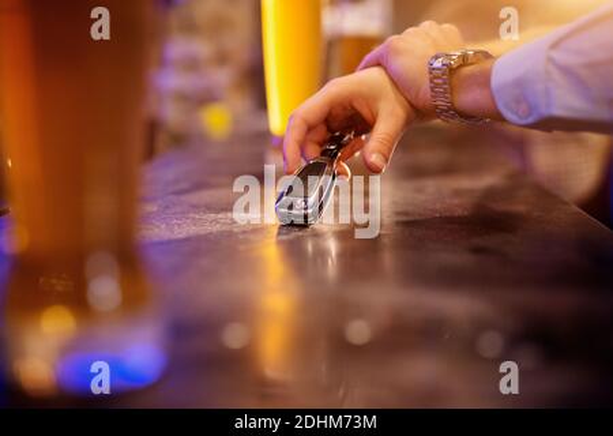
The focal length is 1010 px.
> In the real world, how wide is the car key, in centimeters? Leave out the unit.
3.1
